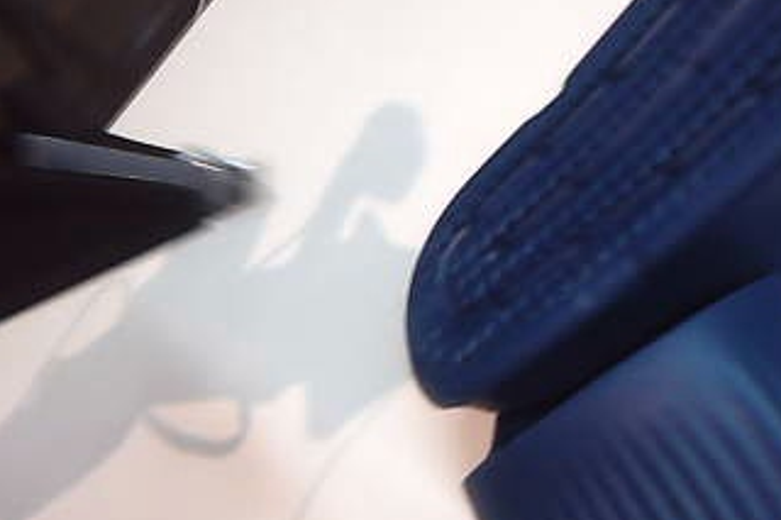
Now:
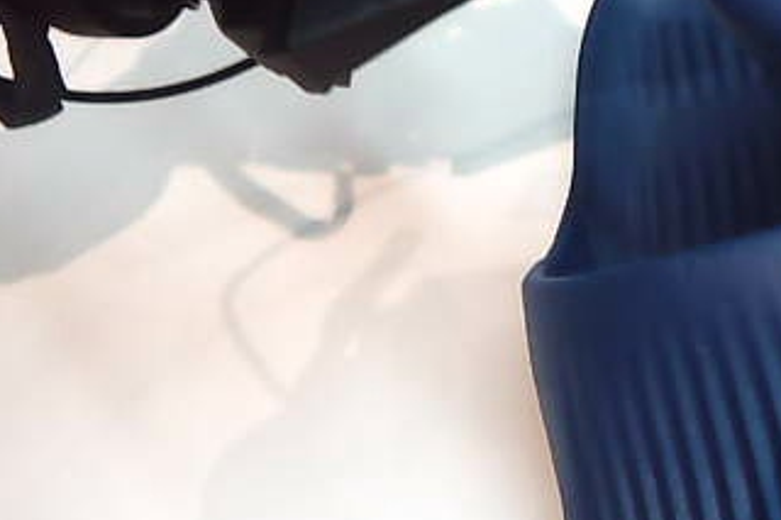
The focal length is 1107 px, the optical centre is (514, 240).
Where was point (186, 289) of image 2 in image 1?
[234, 515]
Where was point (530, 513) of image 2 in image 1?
out of view
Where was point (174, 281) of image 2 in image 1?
[225, 511]
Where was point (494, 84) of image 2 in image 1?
hidden
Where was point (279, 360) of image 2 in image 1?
out of view
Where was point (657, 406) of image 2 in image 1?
out of view
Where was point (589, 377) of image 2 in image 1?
out of view
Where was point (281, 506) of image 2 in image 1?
out of view
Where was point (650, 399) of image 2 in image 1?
out of view
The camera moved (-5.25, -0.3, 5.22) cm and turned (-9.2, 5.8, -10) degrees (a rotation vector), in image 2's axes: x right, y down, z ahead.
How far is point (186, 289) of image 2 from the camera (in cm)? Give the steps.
Same point in image 1: (234, 515)
Lens distortion: small
Without the rotation = (234, 515) rotated by (9.2, -5.8, 10) degrees = (91, 276)
Disparity in x = 91 − 186 = -95 px
Pixels from centre = 91 − 514 = -423 px
Depth = (focal length × move right − pixels from centre × move ahead) ÷ disparity = (1107 × (-5.25) − (-423) × 5.22) ÷ (-95) = (-5811.75 − (-2208.06)) ÷ (-95) = -3603.69 ÷ (-95) = 37.9 cm
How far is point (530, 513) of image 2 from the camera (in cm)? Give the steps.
Same point in image 1: out of view, so can't triangulate
Depth by eye ≈ 28.1 cm
